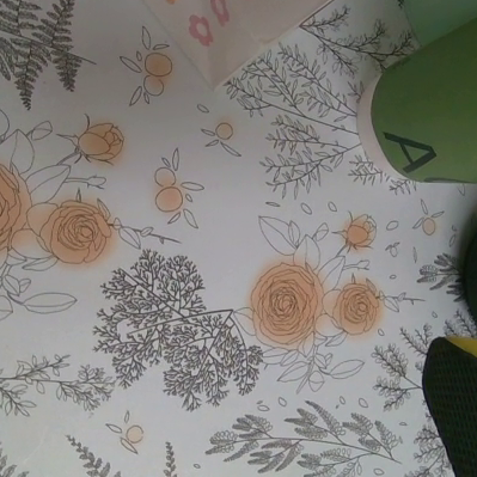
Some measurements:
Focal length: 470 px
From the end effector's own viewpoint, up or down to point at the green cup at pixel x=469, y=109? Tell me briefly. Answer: Move the hand up.
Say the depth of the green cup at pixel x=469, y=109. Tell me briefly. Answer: Roughly 17.7 cm from the viewpoint.
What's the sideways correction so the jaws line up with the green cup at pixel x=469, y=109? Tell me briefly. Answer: It comes to 10.5 cm right.
